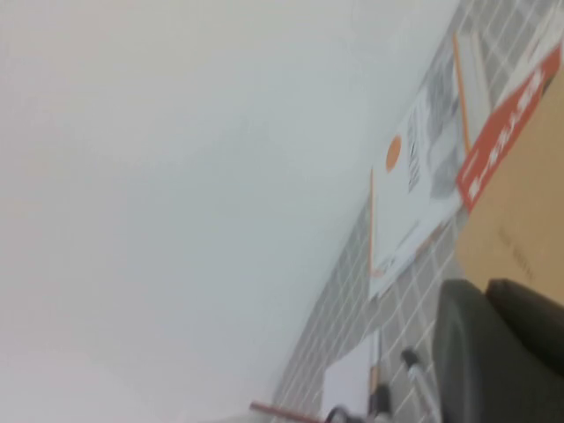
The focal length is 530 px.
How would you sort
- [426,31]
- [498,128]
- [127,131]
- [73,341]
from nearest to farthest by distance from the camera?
[498,128], [426,31], [127,131], [73,341]

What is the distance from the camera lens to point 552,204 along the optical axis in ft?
1.136

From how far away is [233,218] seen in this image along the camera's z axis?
91.1 cm

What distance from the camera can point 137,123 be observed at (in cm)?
78.2

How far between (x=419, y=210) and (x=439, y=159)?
67 mm

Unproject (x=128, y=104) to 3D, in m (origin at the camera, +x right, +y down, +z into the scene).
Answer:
(-0.209, -0.161, 0.761)

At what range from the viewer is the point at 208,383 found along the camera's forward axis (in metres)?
1.250

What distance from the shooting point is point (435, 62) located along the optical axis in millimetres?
692

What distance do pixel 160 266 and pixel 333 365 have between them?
14.16 inches

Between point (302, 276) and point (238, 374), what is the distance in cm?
35.3

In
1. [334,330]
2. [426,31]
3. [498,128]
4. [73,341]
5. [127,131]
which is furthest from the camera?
[73,341]

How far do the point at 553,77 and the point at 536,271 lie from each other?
0.153 metres

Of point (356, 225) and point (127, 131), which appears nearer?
point (127, 131)

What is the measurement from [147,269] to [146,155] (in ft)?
0.842

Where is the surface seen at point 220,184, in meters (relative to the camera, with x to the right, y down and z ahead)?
(-0.088, -0.053, 0.861)

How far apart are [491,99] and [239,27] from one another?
1.075 ft

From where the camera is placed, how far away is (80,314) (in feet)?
3.505

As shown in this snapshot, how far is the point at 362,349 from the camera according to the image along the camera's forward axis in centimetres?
75.2

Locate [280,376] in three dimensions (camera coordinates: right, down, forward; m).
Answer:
(0.013, 0.370, 1.236)

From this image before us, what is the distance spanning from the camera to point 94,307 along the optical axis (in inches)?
41.51

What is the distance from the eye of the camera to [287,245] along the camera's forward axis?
37.89 inches

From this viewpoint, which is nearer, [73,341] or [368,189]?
[368,189]

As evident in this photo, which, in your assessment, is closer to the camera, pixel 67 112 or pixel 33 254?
pixel 67 112
